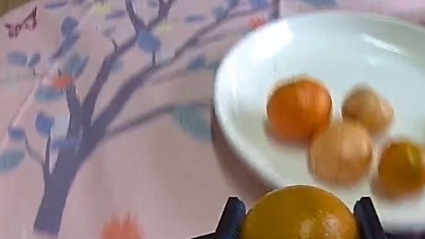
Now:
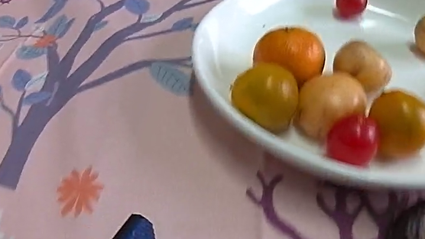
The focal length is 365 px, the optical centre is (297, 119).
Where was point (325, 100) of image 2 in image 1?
[338, 148]
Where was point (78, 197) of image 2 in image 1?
out of view
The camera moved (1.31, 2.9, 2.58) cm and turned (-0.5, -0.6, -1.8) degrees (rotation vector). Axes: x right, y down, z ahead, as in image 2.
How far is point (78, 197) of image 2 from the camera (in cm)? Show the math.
Match in image 1: out of view, so can't triangulate
Depth ~ 17.6 cm
